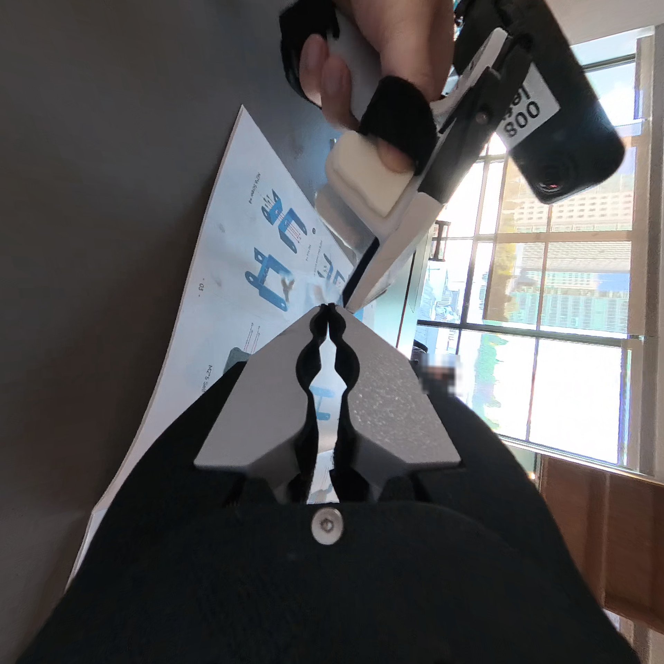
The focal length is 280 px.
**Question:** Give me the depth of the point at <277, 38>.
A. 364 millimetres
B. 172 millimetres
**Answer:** B

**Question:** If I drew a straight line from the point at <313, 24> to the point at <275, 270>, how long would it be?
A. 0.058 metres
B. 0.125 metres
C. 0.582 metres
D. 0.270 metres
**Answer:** B

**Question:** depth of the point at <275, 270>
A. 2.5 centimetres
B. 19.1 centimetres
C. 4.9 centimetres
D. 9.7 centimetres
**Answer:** B

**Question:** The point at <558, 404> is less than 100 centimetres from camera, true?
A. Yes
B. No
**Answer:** B

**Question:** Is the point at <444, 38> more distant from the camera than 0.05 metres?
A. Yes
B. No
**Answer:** A

